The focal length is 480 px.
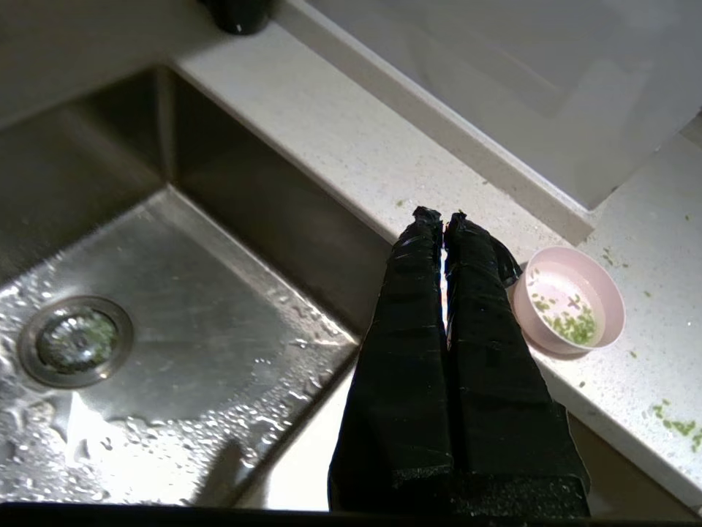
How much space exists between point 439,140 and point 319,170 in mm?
173

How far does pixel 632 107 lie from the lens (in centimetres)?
46.2

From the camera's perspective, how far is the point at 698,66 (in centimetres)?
40.6

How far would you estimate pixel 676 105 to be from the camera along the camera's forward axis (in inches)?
17.13

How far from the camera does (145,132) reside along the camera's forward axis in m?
0.632

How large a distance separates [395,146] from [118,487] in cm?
50.6

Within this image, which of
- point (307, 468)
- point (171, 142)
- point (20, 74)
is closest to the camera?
point (307, 468)

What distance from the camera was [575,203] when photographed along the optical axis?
56.4 centimetres

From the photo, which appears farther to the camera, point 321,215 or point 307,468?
point 321,215

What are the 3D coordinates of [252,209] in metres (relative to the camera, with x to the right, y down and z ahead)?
(-0.132, -0.073, 0.668)

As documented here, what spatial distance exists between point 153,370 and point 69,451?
117mm

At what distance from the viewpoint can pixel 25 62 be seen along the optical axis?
52.1 cm

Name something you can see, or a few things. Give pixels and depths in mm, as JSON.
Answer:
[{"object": "sink", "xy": [164, 242], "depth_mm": 692}, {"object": "counter", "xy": [377, 154], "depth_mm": 577}]

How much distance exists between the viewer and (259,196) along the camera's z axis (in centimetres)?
63.9

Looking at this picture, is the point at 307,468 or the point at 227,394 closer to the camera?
the point at 307,468

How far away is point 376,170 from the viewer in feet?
1.854

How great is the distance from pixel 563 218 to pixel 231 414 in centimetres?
48.3

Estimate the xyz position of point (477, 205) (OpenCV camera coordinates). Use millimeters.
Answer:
(157, -72, 580)
